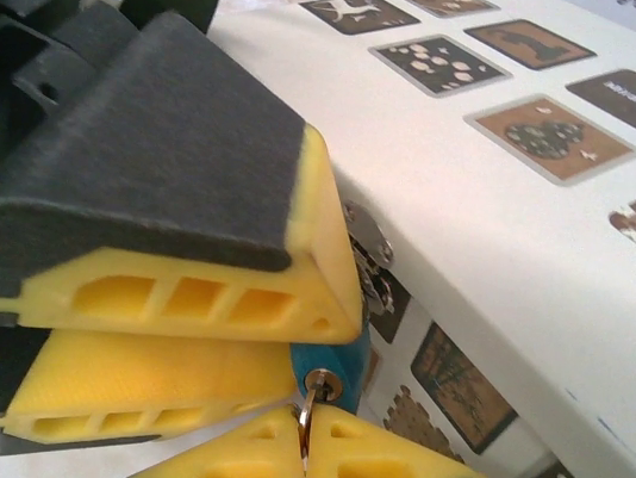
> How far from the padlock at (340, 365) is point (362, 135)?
66 millimetres.
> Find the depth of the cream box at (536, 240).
109 millimetres.
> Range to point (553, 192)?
123 millimetres.
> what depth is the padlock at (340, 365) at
97 millimetres.
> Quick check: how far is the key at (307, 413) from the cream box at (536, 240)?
65 millimetres.
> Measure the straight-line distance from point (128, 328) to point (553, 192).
107 millimetres.
